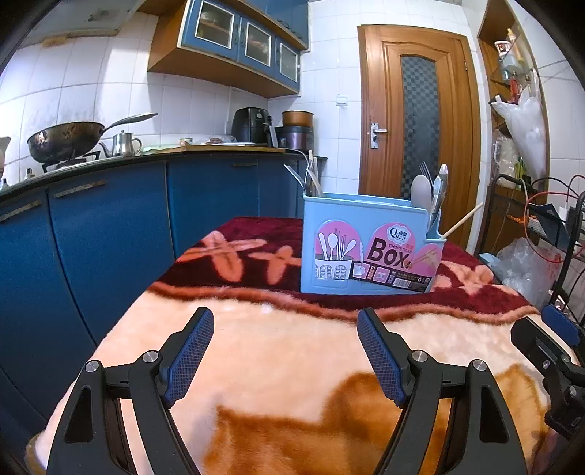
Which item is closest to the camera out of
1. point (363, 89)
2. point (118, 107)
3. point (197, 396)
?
point (197, 396)

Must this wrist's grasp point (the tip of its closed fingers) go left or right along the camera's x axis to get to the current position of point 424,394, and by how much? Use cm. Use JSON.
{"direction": "right", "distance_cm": 4.3}

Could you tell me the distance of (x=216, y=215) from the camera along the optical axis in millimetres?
828

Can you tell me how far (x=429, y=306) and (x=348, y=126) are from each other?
1.535 m

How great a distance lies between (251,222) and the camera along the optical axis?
0.529 metres

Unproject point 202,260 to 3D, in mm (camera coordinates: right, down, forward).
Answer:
(-133, 17, 336)

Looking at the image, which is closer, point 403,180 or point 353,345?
point 353,345

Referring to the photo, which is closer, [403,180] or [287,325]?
[287,325]

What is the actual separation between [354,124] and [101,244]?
1.606m

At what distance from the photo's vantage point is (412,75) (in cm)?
98.9

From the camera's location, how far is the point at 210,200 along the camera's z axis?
0.785 meters

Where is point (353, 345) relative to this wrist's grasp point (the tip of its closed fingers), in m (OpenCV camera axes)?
(0.059, 0.051, 0.053)

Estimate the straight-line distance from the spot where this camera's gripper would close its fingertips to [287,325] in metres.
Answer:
0.089

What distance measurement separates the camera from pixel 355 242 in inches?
9.51

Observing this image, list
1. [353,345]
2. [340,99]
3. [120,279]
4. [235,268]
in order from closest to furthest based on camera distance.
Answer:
1. [353,345]
2. [235,268]
3. [120,279]
4. [340,99]

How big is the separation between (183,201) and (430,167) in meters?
1.429

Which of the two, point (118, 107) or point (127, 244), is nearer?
point (127, 244)

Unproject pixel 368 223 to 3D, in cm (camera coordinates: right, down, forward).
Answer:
(8.7, -2.9, 23.2)

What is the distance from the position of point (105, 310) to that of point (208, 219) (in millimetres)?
492

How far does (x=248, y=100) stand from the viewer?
4.645ft

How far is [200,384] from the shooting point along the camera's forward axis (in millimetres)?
140

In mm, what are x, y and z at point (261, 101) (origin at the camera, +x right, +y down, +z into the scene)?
(-210, -1212, 1550)

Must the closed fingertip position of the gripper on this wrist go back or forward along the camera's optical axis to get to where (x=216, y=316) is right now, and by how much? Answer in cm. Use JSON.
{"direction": "forward", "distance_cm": 8.7}

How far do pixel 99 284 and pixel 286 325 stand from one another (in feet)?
1.913

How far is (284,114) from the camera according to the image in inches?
54.65

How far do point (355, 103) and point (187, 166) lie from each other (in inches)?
51.02

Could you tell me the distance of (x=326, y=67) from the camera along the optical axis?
1.283 m
